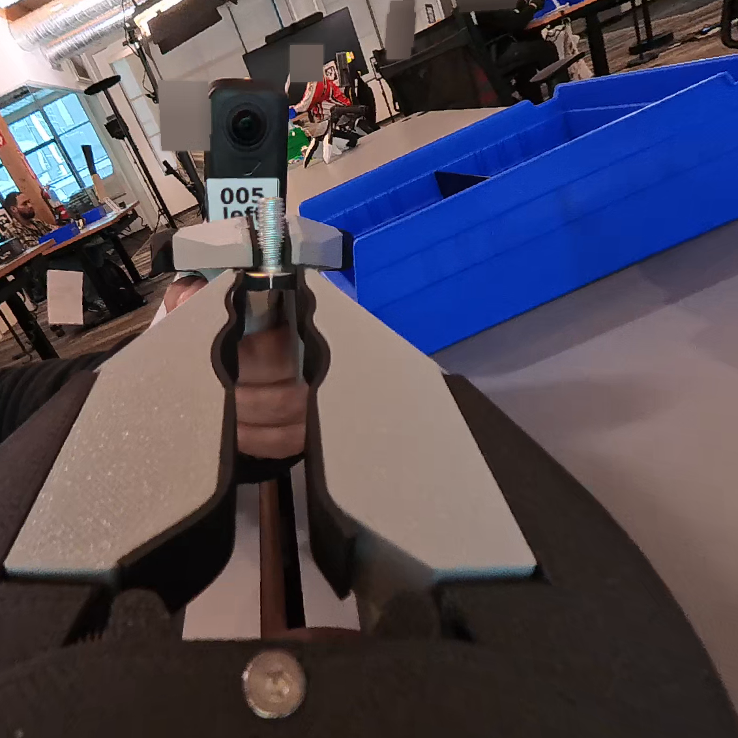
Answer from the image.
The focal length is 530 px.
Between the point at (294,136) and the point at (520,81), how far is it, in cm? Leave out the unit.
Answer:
263.2
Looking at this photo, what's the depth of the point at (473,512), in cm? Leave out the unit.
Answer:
7.7
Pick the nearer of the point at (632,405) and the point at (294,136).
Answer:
point at (632,405)
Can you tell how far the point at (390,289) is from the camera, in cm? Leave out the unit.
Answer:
34.5
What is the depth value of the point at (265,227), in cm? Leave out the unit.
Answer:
13.7
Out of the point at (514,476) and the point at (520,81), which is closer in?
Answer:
point at (514,476)
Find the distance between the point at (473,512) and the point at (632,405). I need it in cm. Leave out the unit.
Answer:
23.6
